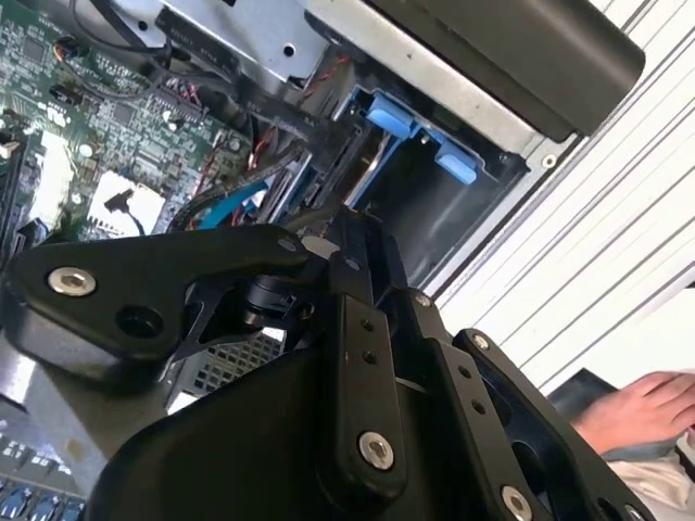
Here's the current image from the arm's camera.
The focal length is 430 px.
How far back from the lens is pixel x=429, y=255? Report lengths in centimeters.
Roughly 20.0cm.
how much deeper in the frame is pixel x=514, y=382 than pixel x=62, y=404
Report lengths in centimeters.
Roughly 4.1cm.
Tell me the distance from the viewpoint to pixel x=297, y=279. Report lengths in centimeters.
Roughly 11.1cm.
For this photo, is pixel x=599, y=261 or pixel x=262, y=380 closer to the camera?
Pixel x=262, y=380.
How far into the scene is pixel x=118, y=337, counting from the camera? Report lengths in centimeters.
Roughly 6.6cm.
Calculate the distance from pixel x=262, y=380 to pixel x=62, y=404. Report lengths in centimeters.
Roughly 3.1cm.
